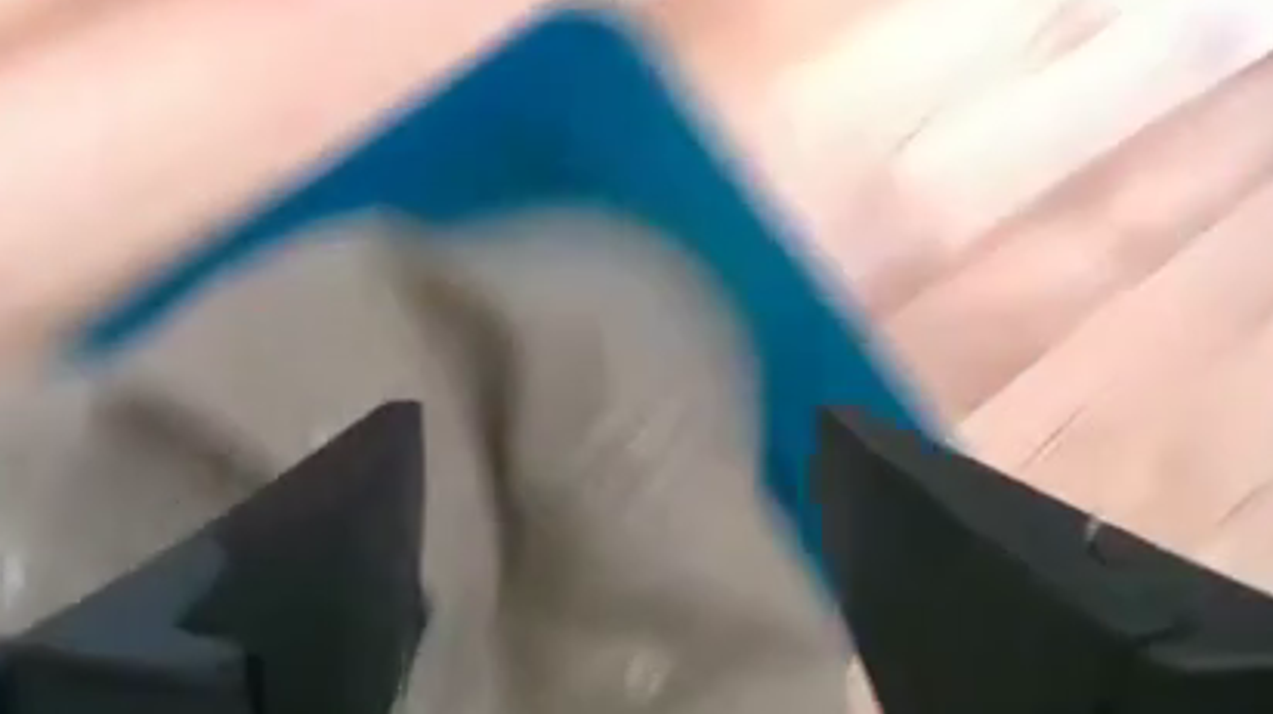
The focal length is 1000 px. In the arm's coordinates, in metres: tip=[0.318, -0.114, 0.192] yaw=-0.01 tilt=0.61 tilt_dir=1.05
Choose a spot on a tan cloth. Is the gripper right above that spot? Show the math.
Tan cloth: at (631, 659)
Where the gripper would land: (343, 455)
Error right in the picture ≈ 0.039 m
Error up in the picture ≈ -0.040 m
Picture right, in the arm's axes = (cos(yaw), sin(yaw)) = (cos(-0.01), sin(-0.01)) = (1.000, -0.010)
Picture up, in the arm's axes = (-sin(yaw), cos(yaw)) = (0.010, 1.000)
Move = error right × picture right + error up × picture up = 0.039 × (1.000, -0.010) + (-0.040) × (0.010, 1.000) = (0.039, -0.040) m
Target = tip + move = (0.318, -0.114) + (0.039, -0.040) = (0.357, -0.154) m
Length of the move = √(0.039² + (-0.040)²) = 0.056 m
Lined up (within 0.02 m)? 0.056 ≥ 0.02, so no
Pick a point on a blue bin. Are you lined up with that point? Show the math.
Blue bin: at (557, 128)
Where the gripper would land: (343, 455)
Error right in the picture ≈ 0.055 m
Error up in the picture ≈ 0.097 m
Picture right, in the arm's axes = (cos(yaw), sin(yaw)) = (cos(-0.01), sin(-0.01)) = (1.000, -0.010)
Picture up, in the arm's axes = (-sin(yaw), cos(yaw)) = (0.010, 1.000)
Move = error right × picture right + error up × picture up = 0.055 × (1.000, -0.010) + 0.097 × (0.010, 1.000) = (0.056, 0.096) m
Target = tip + move = (0.318, -0.114) + (0.056, 0.096) = (0.374, -0.018) m
Length of the move = √(0.056² + 0.096²) = 0.111 m
Lined up (within 0.02 m)? 0.111 ≥ 0.02, so no
